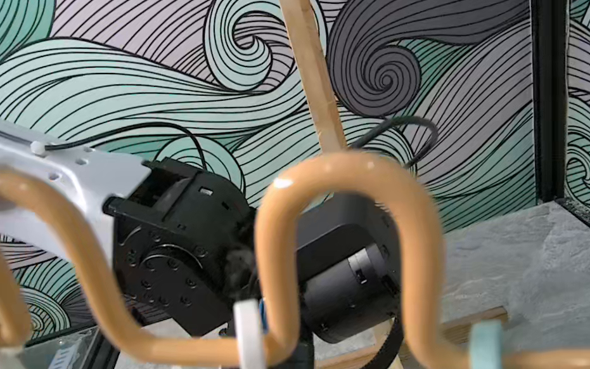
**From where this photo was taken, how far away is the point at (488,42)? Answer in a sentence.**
The depth of the point at (488,42) is 63.3 centimetres.

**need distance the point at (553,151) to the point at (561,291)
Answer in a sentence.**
The distance of the point at (553,151) from the point at (561,291) is about 22.7 centimetres.

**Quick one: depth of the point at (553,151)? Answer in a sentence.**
From where the picture was taken, the point at (553,151) is about 67.0 centimetres away.

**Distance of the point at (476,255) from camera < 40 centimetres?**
No

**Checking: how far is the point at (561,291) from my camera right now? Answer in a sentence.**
The depth of the point at (561,291) is 52.7 centimetres.

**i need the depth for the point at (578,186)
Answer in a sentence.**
From the look of it, the point at (578,186) is 64.6 centimetres from the camera.

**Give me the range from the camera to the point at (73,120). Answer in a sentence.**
Relative to the camera, the point at (73,120) sits at a depth of 62.0 centimetres.

